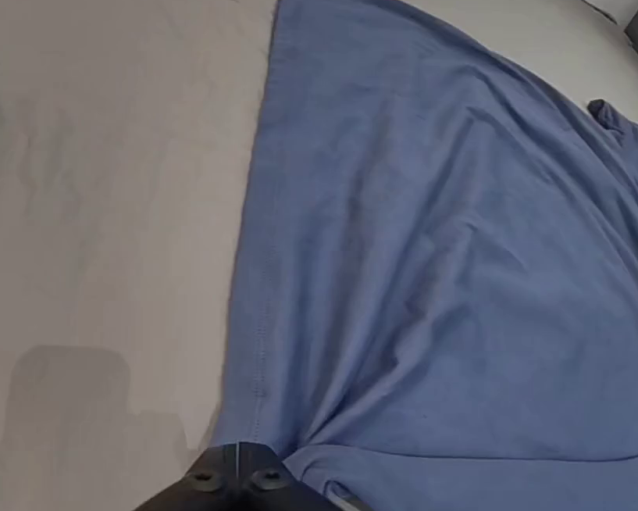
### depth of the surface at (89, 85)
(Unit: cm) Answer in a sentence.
The depth is 25 cm.

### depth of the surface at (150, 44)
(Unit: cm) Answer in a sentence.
The depth is 29 cm.

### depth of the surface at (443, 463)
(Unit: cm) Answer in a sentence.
The depth is 22 cm.

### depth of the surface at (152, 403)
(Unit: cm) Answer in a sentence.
The depth is 18 cm.

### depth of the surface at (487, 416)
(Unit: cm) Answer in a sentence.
The depth is 25 cm.

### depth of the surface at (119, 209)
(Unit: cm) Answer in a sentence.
The depth is 22 cm.

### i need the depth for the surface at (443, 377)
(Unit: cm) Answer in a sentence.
Its depth is about 25 cm.

